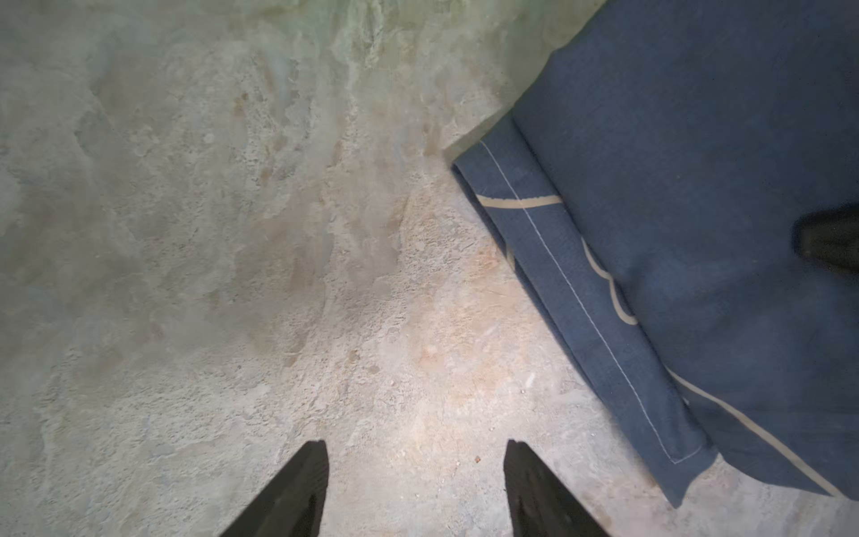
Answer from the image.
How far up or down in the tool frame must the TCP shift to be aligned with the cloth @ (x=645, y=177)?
Up: 64 mm
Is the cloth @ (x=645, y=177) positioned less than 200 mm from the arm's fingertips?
Yes
